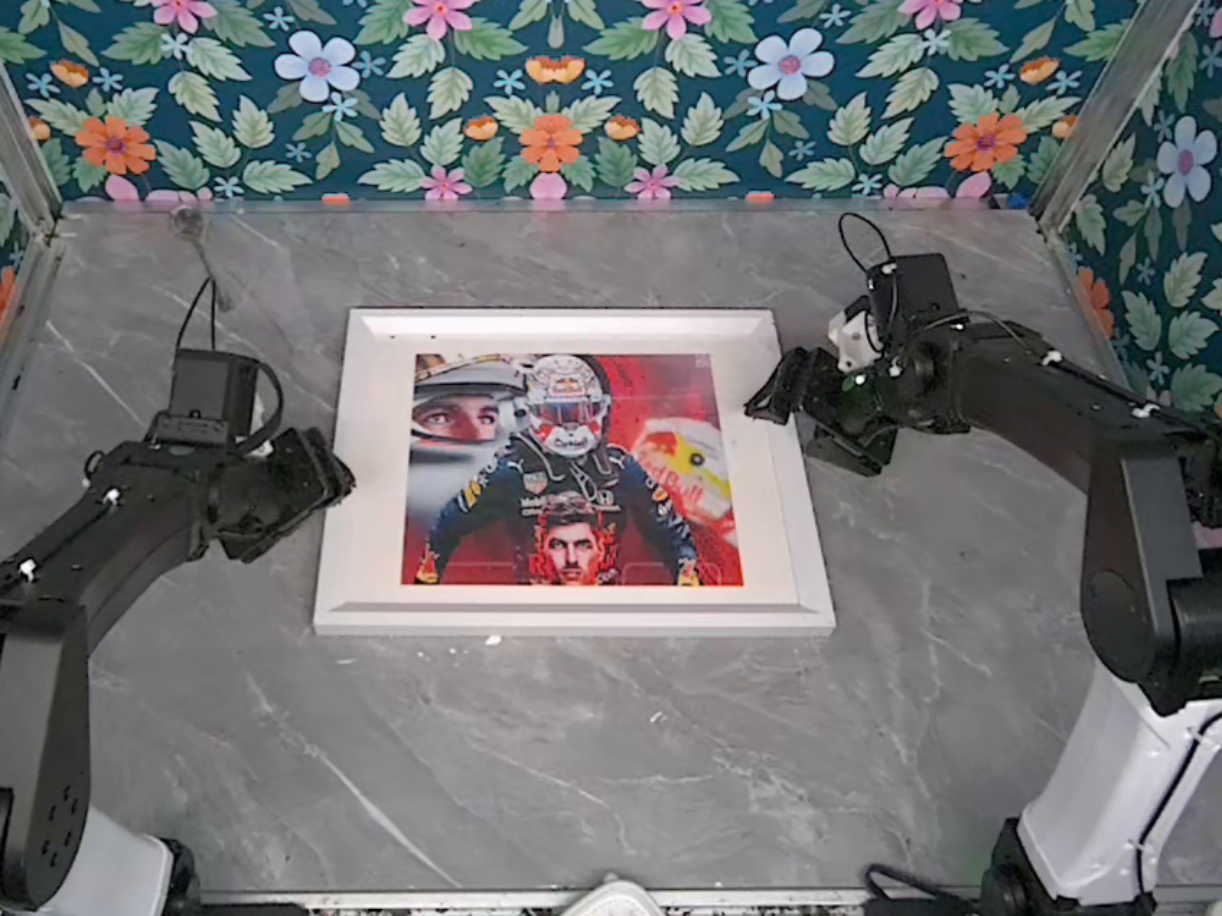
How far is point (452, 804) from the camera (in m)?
0.826
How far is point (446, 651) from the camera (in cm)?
90.2
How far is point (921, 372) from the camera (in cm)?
74.3
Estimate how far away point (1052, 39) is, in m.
1.091
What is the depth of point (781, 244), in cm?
119.9
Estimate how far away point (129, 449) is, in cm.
68.8
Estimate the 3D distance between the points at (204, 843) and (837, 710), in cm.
51.5
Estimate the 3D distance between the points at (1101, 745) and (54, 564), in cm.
57.4
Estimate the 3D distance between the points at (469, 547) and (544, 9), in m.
0.535
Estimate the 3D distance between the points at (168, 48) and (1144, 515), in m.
0.946
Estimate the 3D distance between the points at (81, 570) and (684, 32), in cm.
80.4
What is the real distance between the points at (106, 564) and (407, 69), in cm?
69.2
